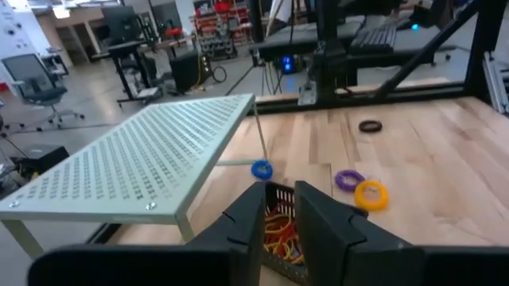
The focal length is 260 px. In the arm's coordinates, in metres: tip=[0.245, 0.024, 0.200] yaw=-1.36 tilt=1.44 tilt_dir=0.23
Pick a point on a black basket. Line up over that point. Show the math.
Black basket: pixel (280, 193)
Where the gripper would land: below the picture
Offset right in the picture ≈ -0.007 m
Offset up in the picture ≈ 0.224 m
Picture right, in the arm's axes = (cos(yaw), sin(yaw)) = (cos(-1.36), sin(-1.36)) = (0.209, -0.978)
Picture up, in the arm's axes = (-sin(yaw), cos(yaw)) = (0.978, 0.209)
Move = offset right × picture right + offset up × picture up = -0.007 × (0.209, -0.978) + 0.224 × (0.978, 0.209) = (0.218, 0.054) m
Target = tip + move = (0.245, 0.024) + (0.218, 0.054) = (0.463, 0.078) m
Length of the move = √(0.218² + 0.054²) = 0.225 m
Lined up to begin with (within 0.02 m)? 0.225 ≥ 0.02, so no
